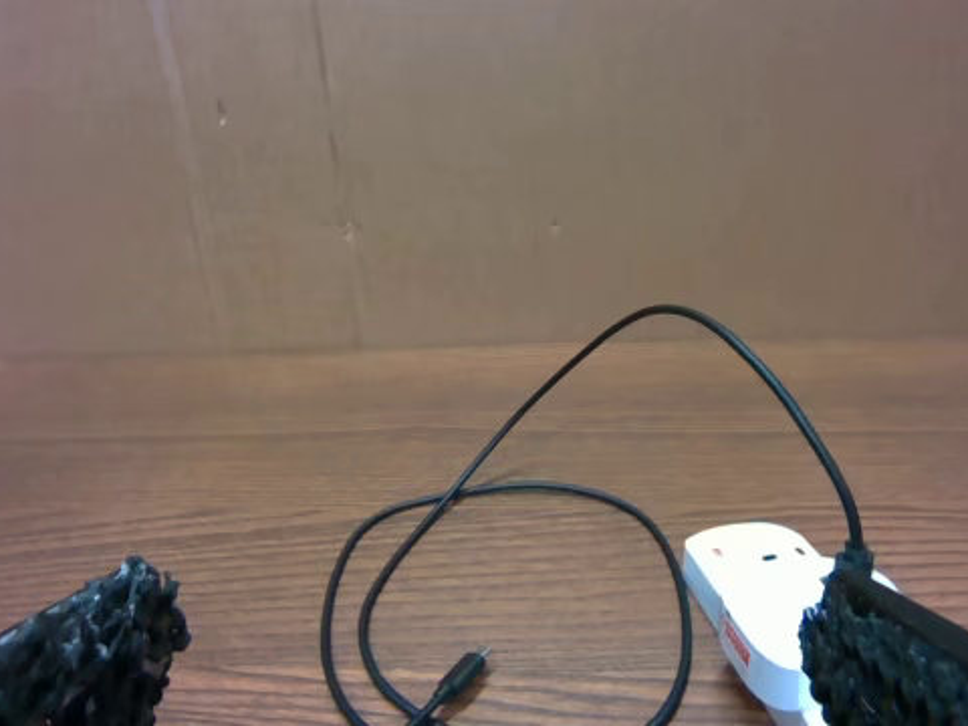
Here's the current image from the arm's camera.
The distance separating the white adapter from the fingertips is 25.2 cm.
